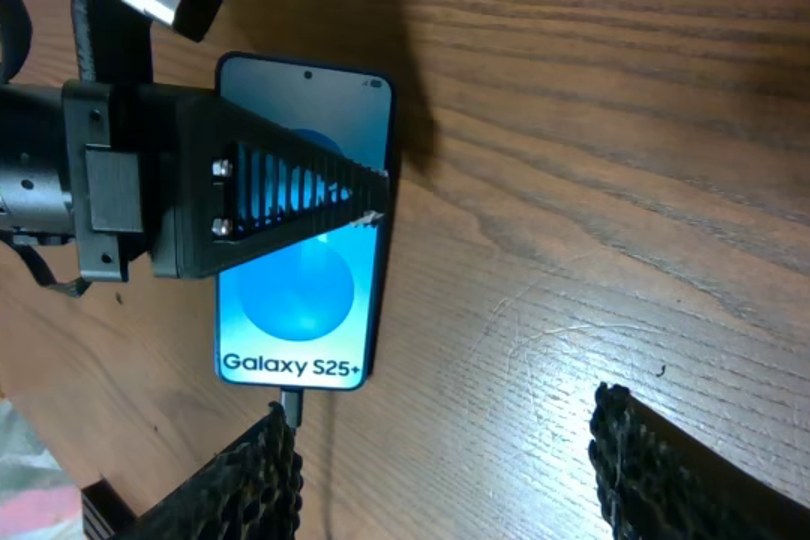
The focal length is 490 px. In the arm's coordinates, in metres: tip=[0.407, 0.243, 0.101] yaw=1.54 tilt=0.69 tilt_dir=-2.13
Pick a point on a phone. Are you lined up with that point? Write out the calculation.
Phone: pixel (299, 297)
Going straight down, the gripper lands at: (597, 336)
Error right in the image ≈ -0.128 m
Error up in the image ≈ 0.006 m
Image right, in the arm's axes = (cos(yaw), sin(yaw)) = (cos(1.54), sin(1.54)) = (0.031, 1.000)
Image up, in the arm's axes = (-sin(yaw), cos(yaw)) = (-1.000, 0.031)
Move = error right × image right + error up × image up = -0.128 × (0.031, 1.000) + 0.006 × (-1.000, 0.031) = (-0.010, -0.128) m
Target = tip + move = (0.407, 0.243) + (-0.010, -0.128) = (0.397, 0.115) m
Distance to move = √((-0.010)² + (-0.128)²) = 0.128 m
Lined up (within 0.02 m)? 0.128 ≥ 0.02, so no
